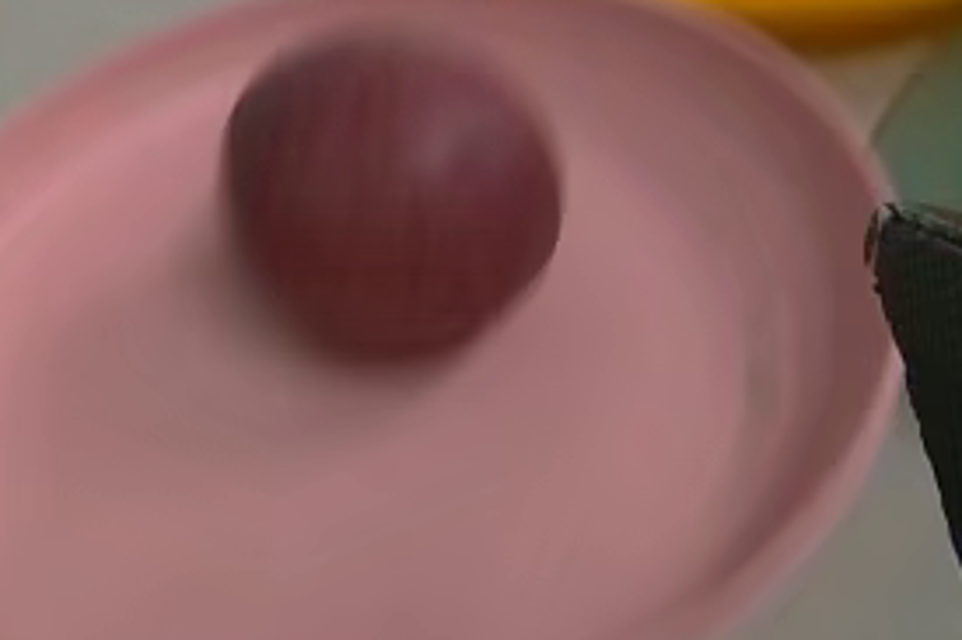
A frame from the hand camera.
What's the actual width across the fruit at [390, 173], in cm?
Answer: approx. 5.7cm
